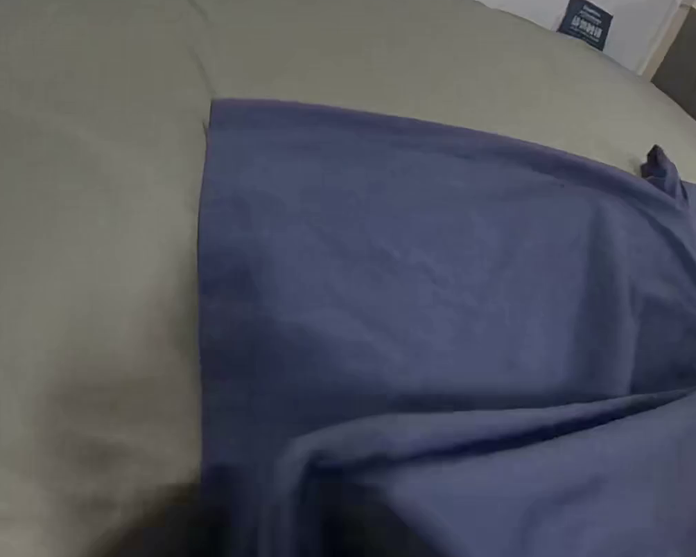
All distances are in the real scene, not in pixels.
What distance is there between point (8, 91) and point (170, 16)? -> 19.8 cm
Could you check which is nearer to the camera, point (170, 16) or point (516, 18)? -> point (170, 16)
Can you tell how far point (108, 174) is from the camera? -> 18.2 cm
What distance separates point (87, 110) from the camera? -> 21.1 cm
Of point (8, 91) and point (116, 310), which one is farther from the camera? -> point (8, 91)
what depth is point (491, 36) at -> 53.1 cm
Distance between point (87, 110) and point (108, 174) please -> 7.8 cm
